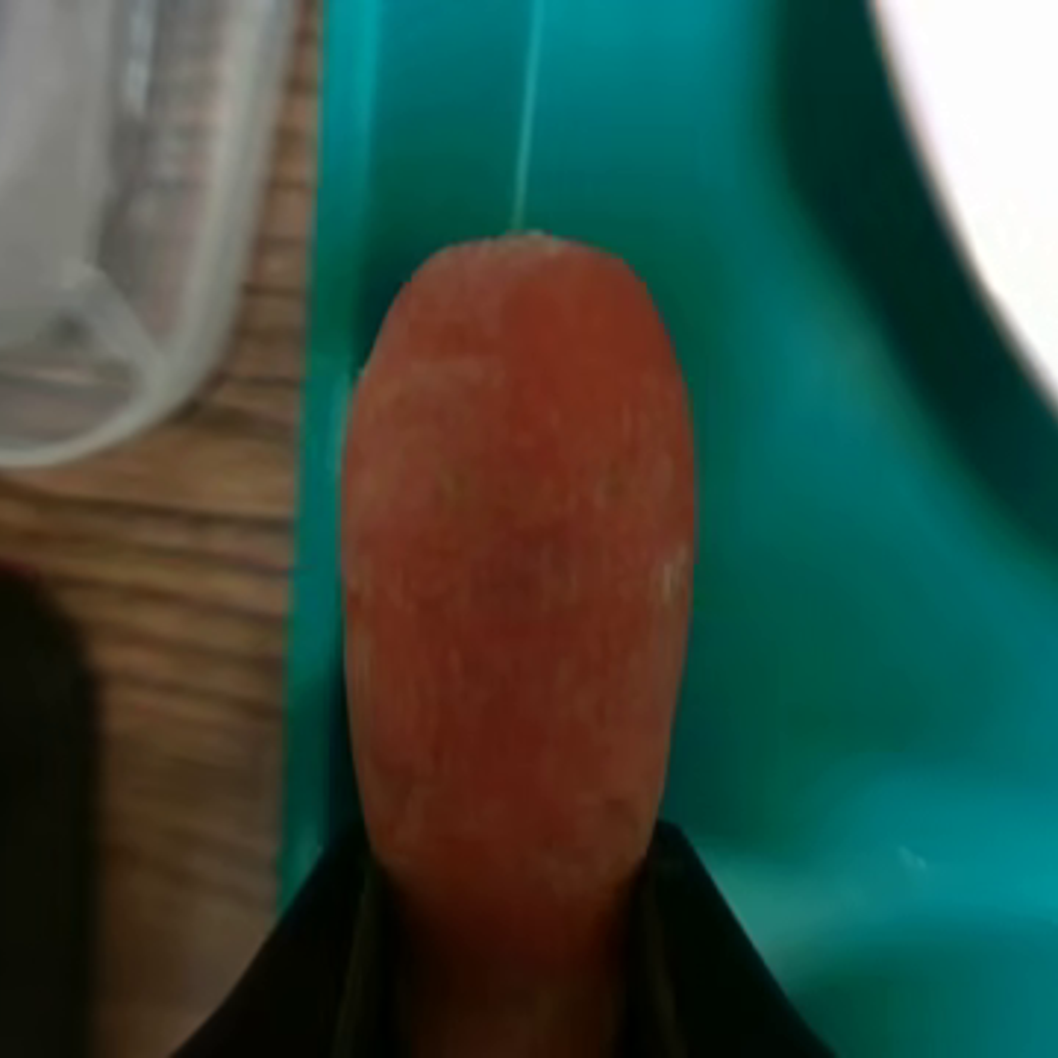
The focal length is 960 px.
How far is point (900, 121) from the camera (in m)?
0.090
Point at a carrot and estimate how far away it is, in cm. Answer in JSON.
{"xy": [521, 454], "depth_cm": 6.8}
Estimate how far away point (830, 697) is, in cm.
10.0
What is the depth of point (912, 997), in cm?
10.4
